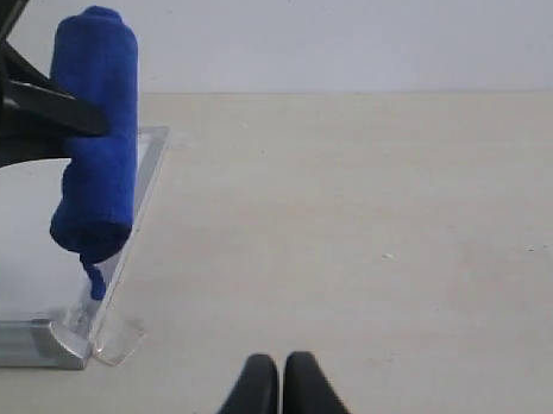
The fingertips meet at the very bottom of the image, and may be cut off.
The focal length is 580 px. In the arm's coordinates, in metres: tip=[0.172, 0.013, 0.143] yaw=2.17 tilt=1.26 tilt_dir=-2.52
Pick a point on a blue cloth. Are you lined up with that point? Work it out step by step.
Blue cloth: at (106, 180)
Going straight down, the gripper lands: below the picture
Error right in the picture ≈ -0.097 m
Error up in the picture ≈ 0.192 m
Picture right, in the arm's axes = (cos(yaw), sin(yaw)) = (cos(2.17), sin(2.17)) = (-0.564, 0.826)
Picture up, in the arm's axes = (-sin(yaw), cos(yaw)) = (-0.826, -0.564)
Move = error right × picture right + error up × picture up = -0.097 × (-0.564, 0.826) + 0.192 × (-0.826, -0.564) = (-0.104, -0.188) m
Target = tip + move = (0.172, 0.013) + (-0.104, -0.188) = (0.068, -0.175) m
Length of the move = √((-0.104)² + (-0.188)²) = 0.215 m
Lined up (within 0.02 m)? 0.215 ≥ 0.02, so no
